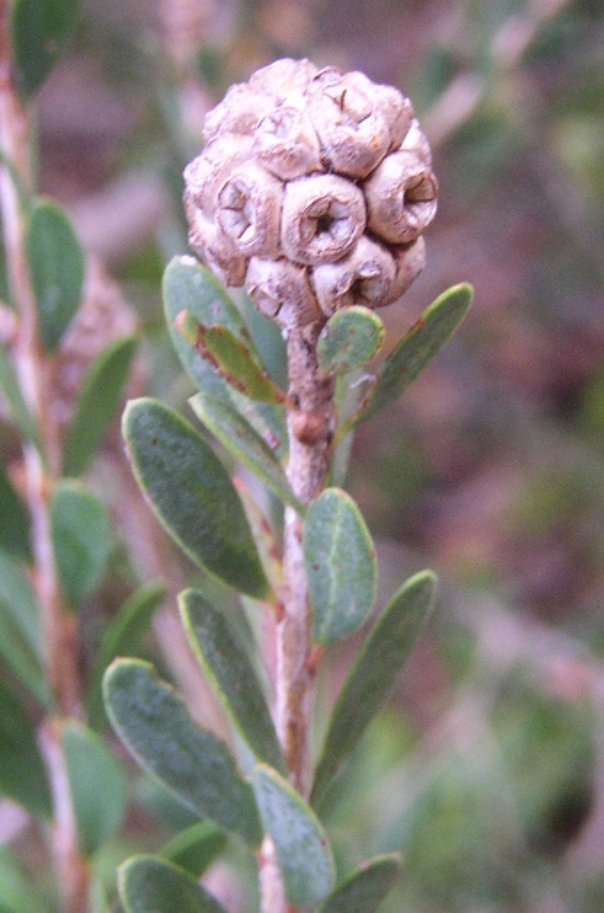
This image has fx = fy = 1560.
<question>Looking at this picture, how long is the green leaf near <373, 674> (inches)? Answer in a sentence.</question>
<answer>Based on the photo, the length of the green leaf near <373, 674> is estimated at 0.6 inches.</answer>
<question>gripper aperture needed for the seed capsule near <313, 190> (inches)? Answer in a sentence.</question>
<answer>To fit around the seed capsule near <313, 190>, the fingers should spread 0.6 inches.</answer>
<question>Next, the distance between the seed capsule near <313, 190> and the green leaf near <373, 674>. (Unit: inches) Answer in a sentence.</question>
<answer>Measured point to point, the seed capsule near <313, 190> and the green leaf near <373, 674> are 1.2 inches apart.</answer>
